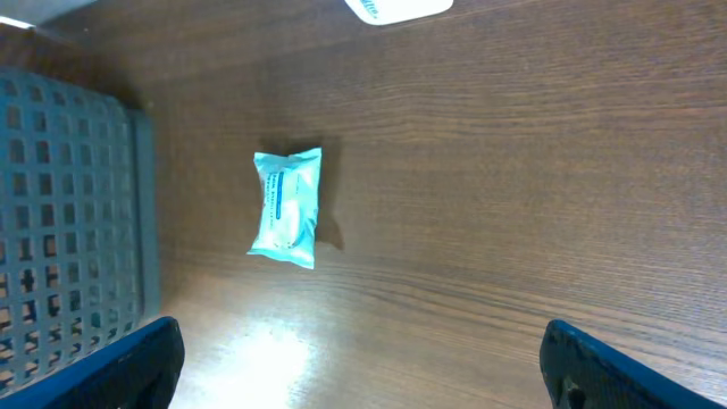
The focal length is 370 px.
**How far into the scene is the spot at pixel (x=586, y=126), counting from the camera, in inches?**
Around 11.1 inches

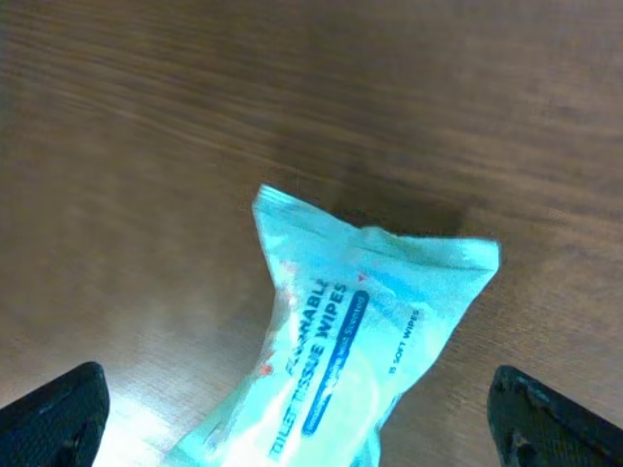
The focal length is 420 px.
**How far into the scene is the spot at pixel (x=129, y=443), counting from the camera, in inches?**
Around 8.7 inches

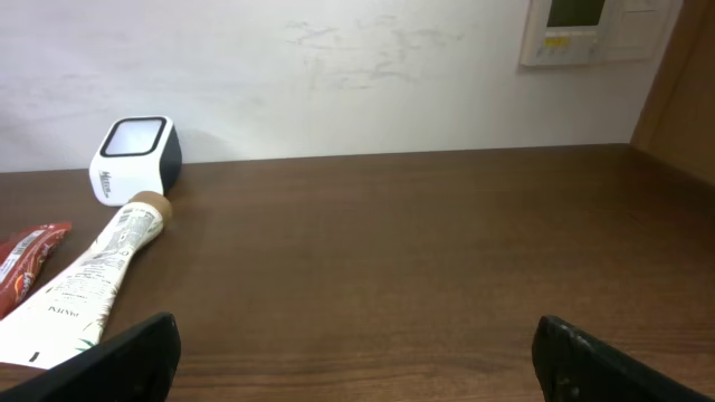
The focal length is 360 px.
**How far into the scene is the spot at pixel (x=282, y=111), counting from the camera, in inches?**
Around 23.1 inches

